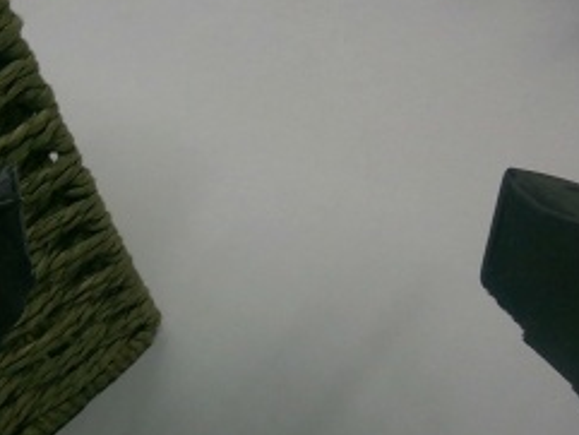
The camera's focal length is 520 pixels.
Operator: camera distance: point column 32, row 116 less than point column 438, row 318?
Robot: Yes
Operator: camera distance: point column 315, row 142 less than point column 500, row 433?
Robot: No
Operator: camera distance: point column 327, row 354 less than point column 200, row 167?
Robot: Yes
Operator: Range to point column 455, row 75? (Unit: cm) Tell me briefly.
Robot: Looks like 25.6 centimetres.
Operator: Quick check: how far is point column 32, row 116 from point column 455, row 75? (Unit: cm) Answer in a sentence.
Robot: It comes to 20.8 centimetres.
